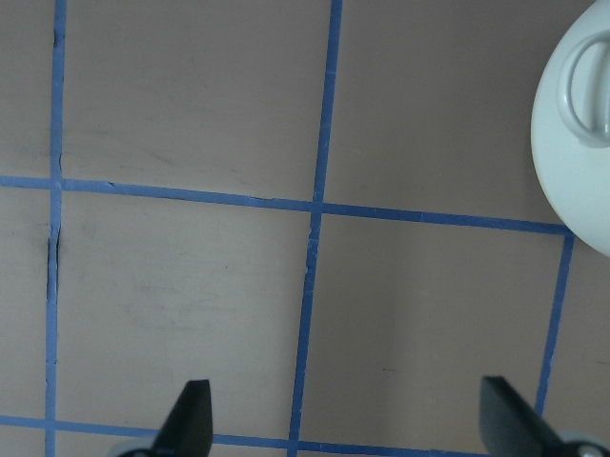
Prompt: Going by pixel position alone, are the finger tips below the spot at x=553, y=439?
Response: no

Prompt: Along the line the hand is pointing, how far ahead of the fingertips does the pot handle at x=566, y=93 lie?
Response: 5.2 inches

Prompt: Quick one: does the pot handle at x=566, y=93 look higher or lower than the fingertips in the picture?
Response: higher

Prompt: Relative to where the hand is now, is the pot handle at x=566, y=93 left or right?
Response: right

